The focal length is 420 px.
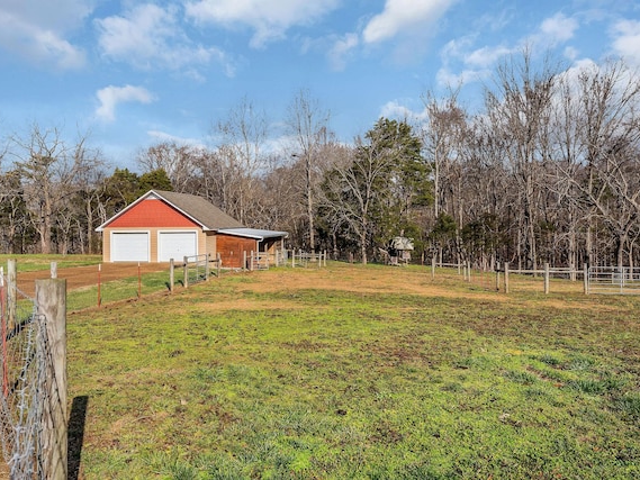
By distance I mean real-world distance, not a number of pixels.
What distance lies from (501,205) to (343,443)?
4022 centimetres

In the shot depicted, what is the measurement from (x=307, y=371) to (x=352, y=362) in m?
0.85

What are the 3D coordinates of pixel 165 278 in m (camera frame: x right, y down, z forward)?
(-7.60, 1.89, 20.72)

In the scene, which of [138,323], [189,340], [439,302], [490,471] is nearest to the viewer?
[490,471]

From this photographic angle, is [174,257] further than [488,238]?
No

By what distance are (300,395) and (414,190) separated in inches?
1462

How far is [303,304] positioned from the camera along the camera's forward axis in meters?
13.4

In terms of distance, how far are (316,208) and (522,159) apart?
1955 cm

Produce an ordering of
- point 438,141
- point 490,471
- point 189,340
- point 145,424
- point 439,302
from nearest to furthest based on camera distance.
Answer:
point 490,471 → point 145,424 → point 189,340 → point 439,302 → point 438,141

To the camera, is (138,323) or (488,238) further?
(488,238)

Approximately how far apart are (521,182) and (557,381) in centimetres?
3128

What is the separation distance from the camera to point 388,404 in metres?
5.12

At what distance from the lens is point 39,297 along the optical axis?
10.3ft

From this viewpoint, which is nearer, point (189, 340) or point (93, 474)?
point (93, 474)

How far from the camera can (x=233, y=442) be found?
4251 millimetres

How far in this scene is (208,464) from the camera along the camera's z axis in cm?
385

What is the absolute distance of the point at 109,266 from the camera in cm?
2744

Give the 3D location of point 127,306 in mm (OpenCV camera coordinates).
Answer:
(-5759, 1988, 12597)

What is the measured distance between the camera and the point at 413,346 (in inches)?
310

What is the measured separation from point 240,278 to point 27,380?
52.0 ft

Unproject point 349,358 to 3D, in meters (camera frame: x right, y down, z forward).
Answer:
(0.50, 2.01, 7.11)

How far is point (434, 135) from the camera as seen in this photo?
39996 millimetres

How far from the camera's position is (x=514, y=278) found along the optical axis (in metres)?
25.8
